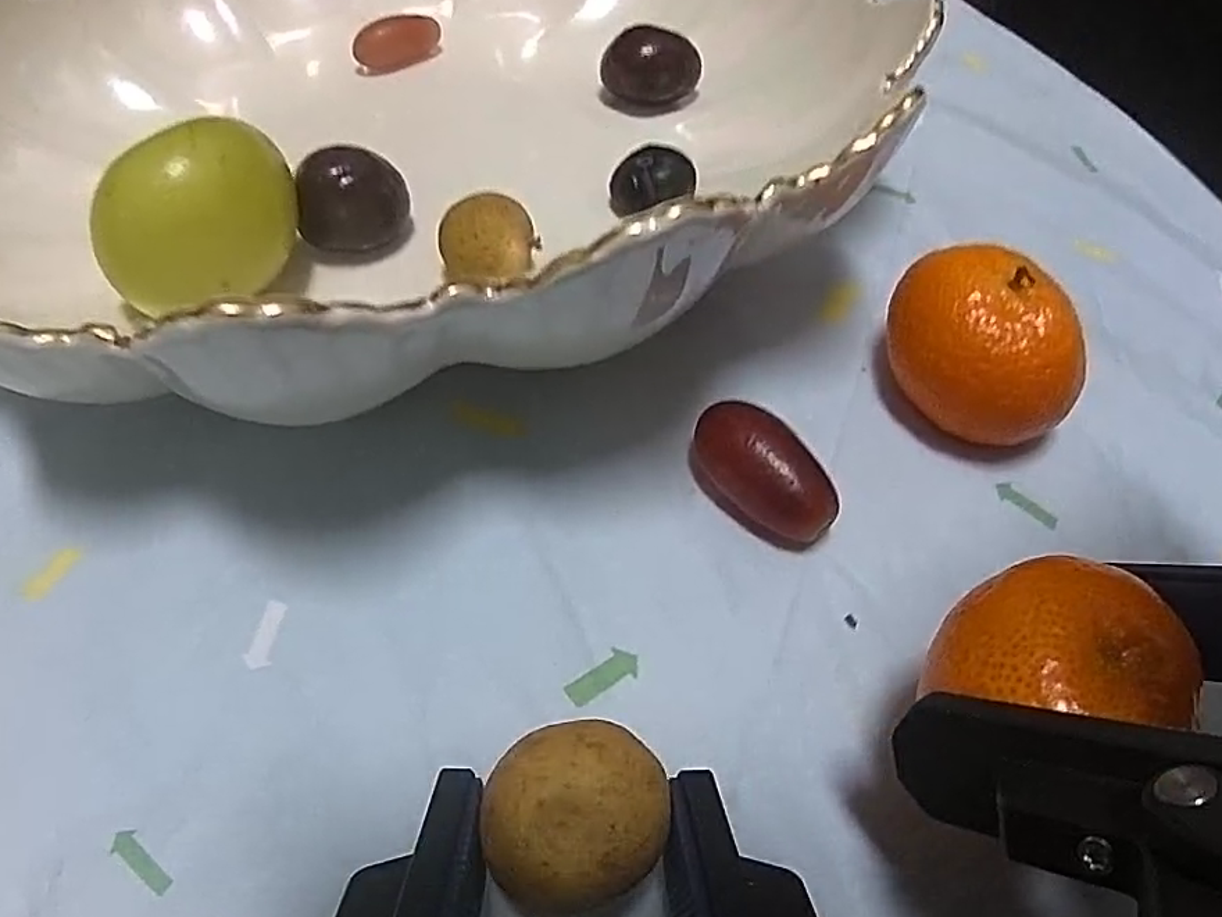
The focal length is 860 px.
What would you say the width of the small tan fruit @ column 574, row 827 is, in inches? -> 1.0 in.
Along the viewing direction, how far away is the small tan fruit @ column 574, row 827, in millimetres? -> 104 mm.
